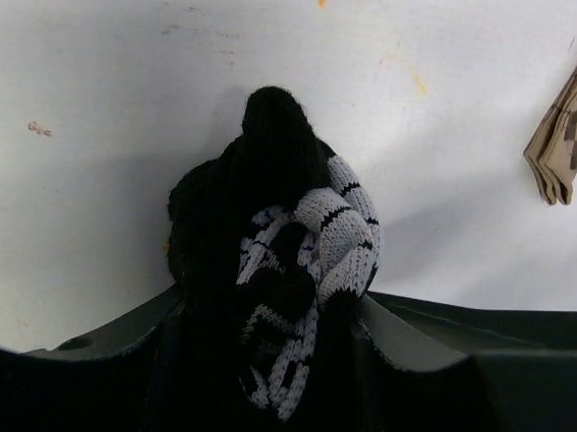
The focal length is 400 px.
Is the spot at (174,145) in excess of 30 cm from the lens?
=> No
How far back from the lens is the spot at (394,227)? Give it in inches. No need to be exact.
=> The depth is 9 in.
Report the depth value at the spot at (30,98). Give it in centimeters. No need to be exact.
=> I'd say 11 cm.
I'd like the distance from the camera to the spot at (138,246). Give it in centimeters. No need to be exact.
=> Estimated at 14 cm.
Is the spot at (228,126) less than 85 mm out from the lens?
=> No
